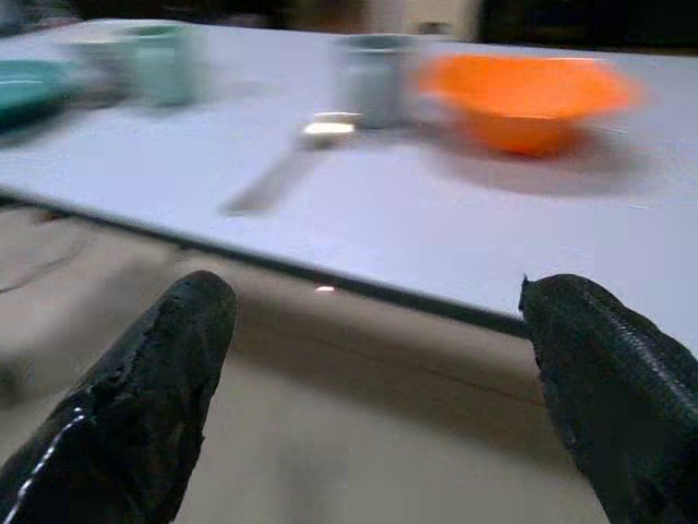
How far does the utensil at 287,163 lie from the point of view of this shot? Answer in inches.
17.3
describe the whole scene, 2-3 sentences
A motion-blurred view of a white tabletop with an orange bowl, some cups, a green dish and a spoon-like utensil on it. Two black-wrapped gripper fingers reach in from the lower left and lower right, with nothing held between them. A pale floor shows below the table edge.
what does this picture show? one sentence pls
A blurry wrist-camera shot of an open black gripper in front of a white table with tableware on it.
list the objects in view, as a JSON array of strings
["orange bowl", "grey-blue cup", "spoon-like utensil", "light green cup", "green dish", "white tabletop", "two black gripper fingers"]
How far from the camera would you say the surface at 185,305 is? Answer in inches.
3.1
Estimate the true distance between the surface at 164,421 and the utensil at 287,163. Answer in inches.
15.5
